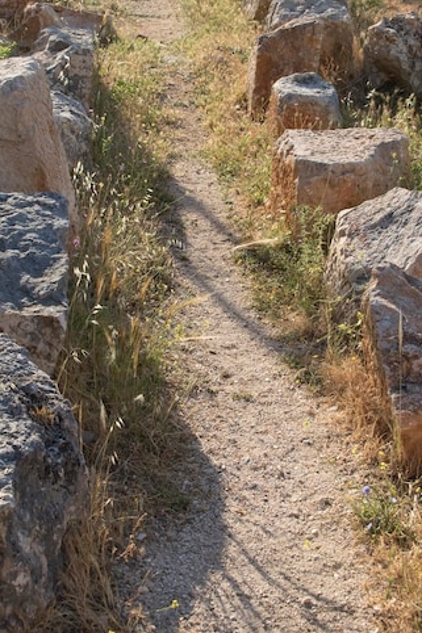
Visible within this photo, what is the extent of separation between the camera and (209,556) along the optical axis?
338 cm

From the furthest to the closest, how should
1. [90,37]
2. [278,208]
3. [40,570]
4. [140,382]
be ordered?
1. [90,37]
2. [278,208]
3. [140,382]
4. [40,570]

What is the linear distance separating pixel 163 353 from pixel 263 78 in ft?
13.7

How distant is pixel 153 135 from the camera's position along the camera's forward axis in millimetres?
7285

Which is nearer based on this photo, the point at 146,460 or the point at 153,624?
the point at 153,624

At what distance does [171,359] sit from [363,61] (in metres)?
5.33

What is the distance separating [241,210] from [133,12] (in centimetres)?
584

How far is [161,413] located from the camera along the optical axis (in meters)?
3.99

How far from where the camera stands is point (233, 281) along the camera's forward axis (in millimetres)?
5495

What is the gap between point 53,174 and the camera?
454 centimetres

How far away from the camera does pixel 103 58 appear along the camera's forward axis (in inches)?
338

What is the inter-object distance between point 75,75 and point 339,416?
13.1 feet

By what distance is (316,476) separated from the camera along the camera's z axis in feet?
12.8

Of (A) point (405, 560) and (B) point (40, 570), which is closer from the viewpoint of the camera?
(B) point (40, 570)

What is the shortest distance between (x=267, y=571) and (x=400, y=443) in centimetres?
87

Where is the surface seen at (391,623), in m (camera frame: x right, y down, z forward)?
(0.62, 1.05, 3.12)

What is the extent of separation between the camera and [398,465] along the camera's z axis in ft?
12.7

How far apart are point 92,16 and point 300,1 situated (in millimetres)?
2084

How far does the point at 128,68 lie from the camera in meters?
8.48

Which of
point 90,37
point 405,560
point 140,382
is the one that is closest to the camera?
point 405,560

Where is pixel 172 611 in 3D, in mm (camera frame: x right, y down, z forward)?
(-129, 999, 3095)

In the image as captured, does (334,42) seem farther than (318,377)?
Yes

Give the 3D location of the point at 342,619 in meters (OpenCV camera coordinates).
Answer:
(0.46, 1.05, 3.15)
